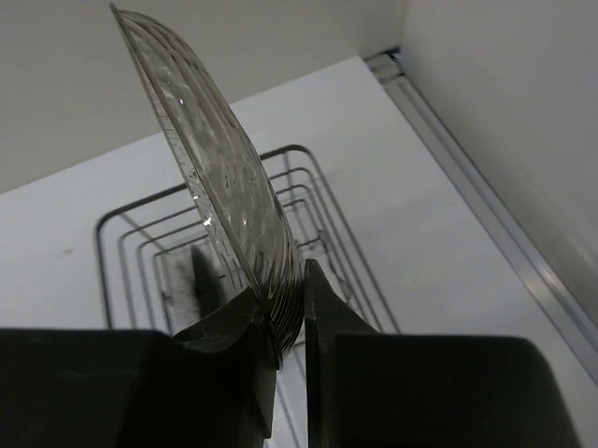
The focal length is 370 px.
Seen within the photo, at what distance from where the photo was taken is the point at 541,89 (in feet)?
1.298

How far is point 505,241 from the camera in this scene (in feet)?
1.543

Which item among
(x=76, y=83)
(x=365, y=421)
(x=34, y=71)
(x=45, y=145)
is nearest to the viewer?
(x=365, y=421)

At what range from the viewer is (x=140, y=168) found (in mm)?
554

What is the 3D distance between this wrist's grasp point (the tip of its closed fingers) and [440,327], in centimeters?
33.7

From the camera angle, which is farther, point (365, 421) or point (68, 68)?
point (68, 68)

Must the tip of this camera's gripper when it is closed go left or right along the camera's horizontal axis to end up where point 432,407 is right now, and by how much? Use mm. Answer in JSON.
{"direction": "right", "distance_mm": 16}

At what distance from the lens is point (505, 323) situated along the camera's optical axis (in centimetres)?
42.1

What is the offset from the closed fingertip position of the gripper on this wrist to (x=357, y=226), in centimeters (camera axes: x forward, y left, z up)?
(33.7, -7.2, 1.3)

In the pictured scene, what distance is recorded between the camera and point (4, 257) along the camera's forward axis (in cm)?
51.0

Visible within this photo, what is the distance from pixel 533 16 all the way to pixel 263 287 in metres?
0.425

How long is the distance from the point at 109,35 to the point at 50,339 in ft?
1.653

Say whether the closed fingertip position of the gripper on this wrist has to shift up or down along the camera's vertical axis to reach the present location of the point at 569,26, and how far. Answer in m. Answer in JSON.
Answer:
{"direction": "up", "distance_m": 0.202}

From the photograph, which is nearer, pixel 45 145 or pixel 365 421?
pixel 365 421

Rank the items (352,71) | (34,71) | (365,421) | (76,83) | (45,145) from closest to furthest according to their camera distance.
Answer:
(365,421) → (34,71) → (76,83) → (45,145) → (352,71)

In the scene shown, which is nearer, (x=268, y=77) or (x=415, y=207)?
(x=415, y=207)

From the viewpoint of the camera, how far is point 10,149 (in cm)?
49.9

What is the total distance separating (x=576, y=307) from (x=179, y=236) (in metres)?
0.504

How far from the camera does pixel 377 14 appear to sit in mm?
563

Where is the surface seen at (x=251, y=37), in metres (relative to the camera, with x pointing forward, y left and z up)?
(0.509, 0.077, 0.257)

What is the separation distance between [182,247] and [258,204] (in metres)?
0.410

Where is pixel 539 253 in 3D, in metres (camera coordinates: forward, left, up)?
(0.469, -0.300, -0.041)

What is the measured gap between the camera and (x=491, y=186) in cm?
51.6

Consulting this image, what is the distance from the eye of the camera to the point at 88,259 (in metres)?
0.498

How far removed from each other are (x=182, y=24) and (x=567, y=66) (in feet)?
1.421

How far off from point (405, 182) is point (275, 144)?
200mm

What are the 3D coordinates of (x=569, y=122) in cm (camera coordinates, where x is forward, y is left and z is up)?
(37.9, -27.4, 10.3)
